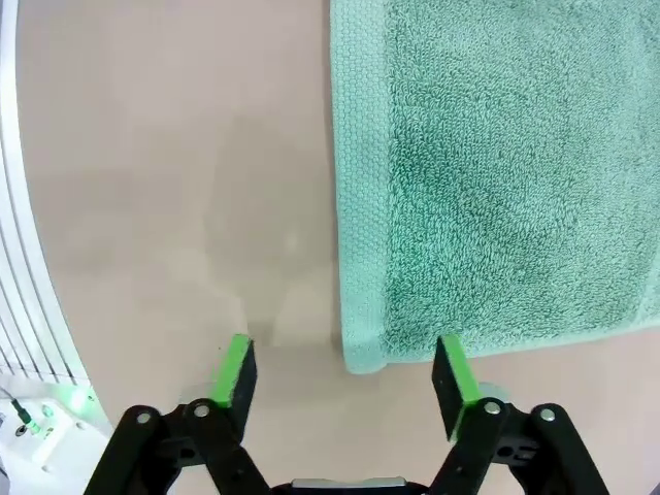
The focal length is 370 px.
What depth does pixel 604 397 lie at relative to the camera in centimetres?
19.0

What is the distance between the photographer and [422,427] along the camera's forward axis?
0.184m

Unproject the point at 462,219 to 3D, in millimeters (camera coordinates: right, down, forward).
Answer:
(51, -15, 140)

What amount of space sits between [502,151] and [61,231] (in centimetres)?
18.7

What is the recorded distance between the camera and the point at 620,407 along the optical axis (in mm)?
197

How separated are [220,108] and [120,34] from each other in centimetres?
5.3

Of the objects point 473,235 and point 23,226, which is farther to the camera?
point 23,226

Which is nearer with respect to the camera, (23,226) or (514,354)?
(514,354)

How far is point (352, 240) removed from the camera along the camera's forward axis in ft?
0.465

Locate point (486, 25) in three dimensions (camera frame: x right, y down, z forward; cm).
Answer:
(5.7, -8.5, 11.1)

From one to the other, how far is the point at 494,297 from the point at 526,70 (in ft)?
0.315

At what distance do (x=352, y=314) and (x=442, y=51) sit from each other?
108 mm

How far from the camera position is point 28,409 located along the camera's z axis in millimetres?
309

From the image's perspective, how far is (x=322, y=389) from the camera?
170 mm

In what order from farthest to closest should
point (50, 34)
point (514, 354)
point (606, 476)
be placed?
point (606, 476)
point (514, 354)
point (50, 34)

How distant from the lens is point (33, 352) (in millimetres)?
329

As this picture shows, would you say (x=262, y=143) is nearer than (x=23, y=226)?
Yes

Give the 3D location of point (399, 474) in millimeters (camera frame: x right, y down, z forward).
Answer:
(42, 134, 201)

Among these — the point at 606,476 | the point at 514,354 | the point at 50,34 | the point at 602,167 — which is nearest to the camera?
the point at 50,34

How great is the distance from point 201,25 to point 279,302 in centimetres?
11.1

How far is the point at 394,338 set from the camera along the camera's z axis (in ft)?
0.523

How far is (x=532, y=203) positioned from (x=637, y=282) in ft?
0.307

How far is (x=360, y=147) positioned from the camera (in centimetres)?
12.8
